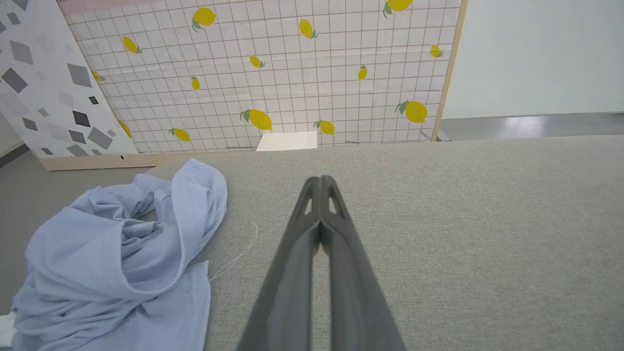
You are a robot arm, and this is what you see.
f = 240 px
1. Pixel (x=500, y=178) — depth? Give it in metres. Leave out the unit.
0.317
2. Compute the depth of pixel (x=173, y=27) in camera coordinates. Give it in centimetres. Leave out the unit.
74.9
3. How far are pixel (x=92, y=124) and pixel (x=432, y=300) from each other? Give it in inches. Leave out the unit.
50.9
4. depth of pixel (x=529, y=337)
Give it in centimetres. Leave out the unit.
17.0
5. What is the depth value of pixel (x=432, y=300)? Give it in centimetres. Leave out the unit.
19.9
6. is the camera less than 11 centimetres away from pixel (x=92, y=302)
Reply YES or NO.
NO.
